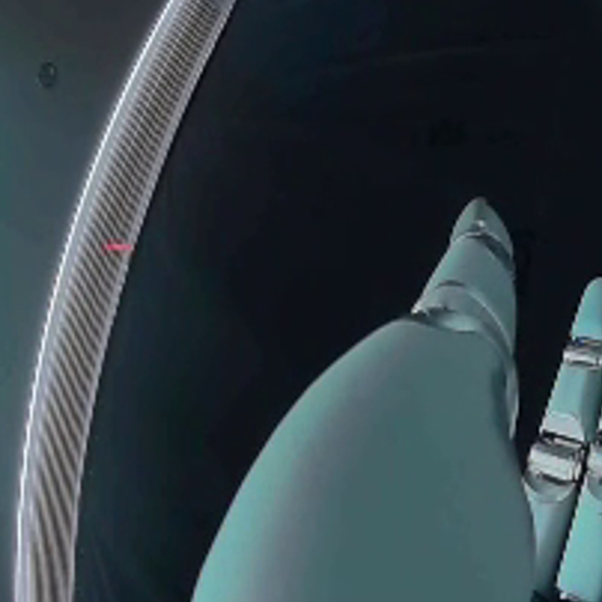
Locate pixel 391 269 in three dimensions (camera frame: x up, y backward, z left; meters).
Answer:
(0.047, -0.738, -0.163)

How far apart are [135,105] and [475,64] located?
1.043 metres

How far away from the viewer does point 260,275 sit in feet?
3.083

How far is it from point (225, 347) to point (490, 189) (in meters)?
0.624

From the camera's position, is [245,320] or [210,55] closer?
[245,320]

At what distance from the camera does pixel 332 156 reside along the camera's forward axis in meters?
0.920

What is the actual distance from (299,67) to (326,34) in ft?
0.349

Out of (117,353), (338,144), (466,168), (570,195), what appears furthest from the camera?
(117,353)

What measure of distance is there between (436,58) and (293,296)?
0.526 meters

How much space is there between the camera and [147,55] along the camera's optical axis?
4.272ft

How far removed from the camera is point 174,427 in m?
0.993

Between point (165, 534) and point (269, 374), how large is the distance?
429 millimetres

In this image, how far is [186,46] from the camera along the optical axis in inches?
53.78

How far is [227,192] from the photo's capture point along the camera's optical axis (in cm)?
111.2

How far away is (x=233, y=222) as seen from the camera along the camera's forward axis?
3.464 feet

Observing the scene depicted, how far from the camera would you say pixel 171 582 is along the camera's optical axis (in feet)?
2.909

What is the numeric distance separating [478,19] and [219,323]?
81.6cm

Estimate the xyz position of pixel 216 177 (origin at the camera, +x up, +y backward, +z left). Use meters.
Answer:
(0.273, -1.169, 0.248)

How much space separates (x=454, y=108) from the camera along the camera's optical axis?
2.518 ft

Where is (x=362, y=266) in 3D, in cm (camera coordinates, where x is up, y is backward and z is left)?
(5.2, -77.9, -11.4)

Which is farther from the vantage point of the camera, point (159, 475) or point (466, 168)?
point (159, 475)

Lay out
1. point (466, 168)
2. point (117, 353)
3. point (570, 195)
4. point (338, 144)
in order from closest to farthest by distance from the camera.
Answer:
point (570, 195), point (466, 168), point (338, 144), point (117, 353)

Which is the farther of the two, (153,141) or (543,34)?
(153,141)
